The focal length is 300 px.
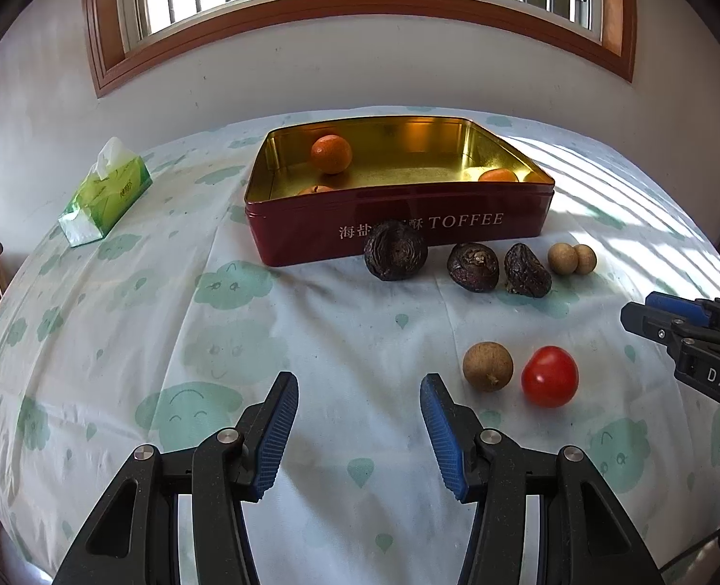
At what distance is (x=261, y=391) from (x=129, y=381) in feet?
0.32

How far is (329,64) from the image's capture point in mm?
516

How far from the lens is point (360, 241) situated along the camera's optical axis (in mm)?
197

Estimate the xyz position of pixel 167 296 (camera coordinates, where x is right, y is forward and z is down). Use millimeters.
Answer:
(-143, 186, 2)

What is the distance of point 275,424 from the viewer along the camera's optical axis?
9.0 centimetres

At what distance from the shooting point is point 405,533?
9.0 cm

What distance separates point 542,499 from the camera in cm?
5.8

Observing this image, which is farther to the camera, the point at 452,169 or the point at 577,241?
the point at 452,169

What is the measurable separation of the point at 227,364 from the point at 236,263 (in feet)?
0.28

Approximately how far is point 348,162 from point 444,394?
252mm

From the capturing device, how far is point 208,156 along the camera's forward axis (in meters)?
0.39

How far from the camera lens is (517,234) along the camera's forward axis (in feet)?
0.69

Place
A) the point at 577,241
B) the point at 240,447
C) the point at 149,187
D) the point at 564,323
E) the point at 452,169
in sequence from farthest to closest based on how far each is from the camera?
the point at 149,187, the point at 452,169, the point at 577,241, the point at 564,323, the point at 240,447

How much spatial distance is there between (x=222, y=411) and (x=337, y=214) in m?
0.13

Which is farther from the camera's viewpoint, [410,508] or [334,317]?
[334,317]

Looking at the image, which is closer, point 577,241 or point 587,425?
point 587,425

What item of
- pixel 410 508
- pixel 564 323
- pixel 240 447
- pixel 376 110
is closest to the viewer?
pixel 240 447

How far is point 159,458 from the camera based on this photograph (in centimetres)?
6.1

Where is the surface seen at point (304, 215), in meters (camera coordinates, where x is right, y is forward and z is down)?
(-0.034, 0.176, -0.048)

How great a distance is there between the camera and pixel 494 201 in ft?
0.61

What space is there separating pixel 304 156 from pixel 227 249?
0.16 metres

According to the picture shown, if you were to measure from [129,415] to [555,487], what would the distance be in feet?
0.67

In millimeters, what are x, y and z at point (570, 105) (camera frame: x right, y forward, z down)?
(570, 526, -513)
